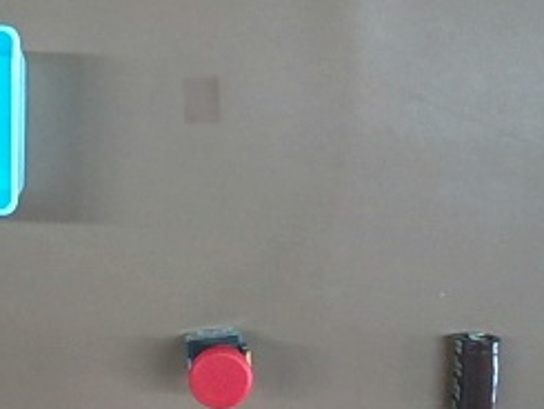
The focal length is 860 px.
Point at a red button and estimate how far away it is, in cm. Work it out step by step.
Location: (223, 372)
Endpoints: (189, 385), (252, 370)
Span in pixels = sqrt((252 - 189)^2 + (385 - 370)^2) = 65 px
Physical span: about 3.9 cm
Distance = focal length * physical span / span in pixels = 860 * 3.9 / 65 = 51.6 cm
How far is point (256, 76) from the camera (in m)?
0.568
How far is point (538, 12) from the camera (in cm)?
56.7
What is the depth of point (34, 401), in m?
0.592
